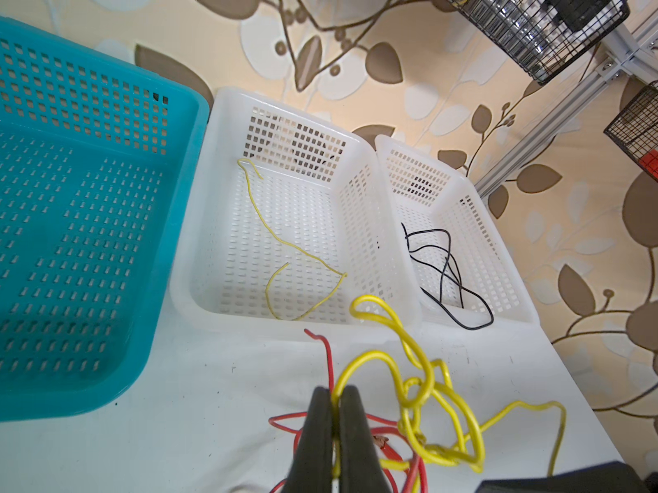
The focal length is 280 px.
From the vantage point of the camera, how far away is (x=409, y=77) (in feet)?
1.536

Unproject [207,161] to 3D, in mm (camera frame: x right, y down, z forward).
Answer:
(-133, -87, 306)

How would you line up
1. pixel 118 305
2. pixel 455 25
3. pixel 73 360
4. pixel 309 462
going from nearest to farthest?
1. pixel 309 462
2. pixel 73 360
3. pixel 118 305
4. pixel 455 25

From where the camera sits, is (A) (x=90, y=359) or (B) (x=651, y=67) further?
(B) (x=651, y=67)

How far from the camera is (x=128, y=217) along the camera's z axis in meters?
0.342

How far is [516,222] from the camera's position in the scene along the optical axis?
72.0 centimetres

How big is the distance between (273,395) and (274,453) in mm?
49

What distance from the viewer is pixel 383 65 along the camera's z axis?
1.443 feet

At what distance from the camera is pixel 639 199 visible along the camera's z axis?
20.58 inches

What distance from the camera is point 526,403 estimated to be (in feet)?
1.485

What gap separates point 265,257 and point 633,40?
2.484 feet

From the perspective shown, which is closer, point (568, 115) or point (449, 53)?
point (449, 53)

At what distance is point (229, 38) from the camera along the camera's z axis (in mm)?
359

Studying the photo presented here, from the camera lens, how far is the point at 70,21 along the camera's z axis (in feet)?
1.023

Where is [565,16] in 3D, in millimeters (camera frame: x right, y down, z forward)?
(242, -220, 273)

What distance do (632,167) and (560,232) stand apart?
0.167 m

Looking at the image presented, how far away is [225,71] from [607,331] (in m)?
0.847

